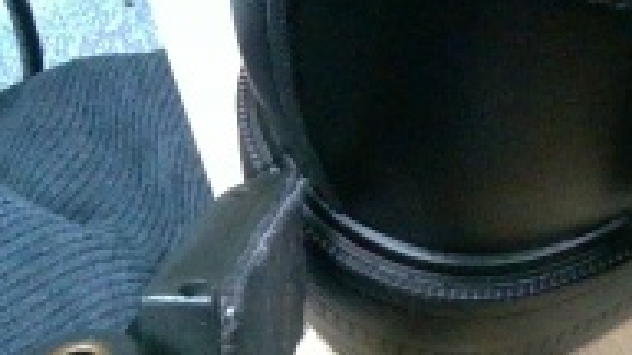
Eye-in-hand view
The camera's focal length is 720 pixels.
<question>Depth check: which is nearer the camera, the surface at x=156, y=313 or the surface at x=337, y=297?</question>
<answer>The surface at x=156, y=313.</answer>
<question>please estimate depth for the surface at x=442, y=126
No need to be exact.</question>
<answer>75 millimetres.</answer>
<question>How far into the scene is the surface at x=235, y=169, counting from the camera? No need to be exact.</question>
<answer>158 millimetres.</answer>
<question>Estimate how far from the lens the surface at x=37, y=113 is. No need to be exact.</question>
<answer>236 millimetres.</answer>
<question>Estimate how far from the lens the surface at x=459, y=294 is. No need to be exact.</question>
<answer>87 millimetres.</answer>
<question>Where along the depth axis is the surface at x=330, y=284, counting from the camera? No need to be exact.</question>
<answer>96 millimetres.</answer>
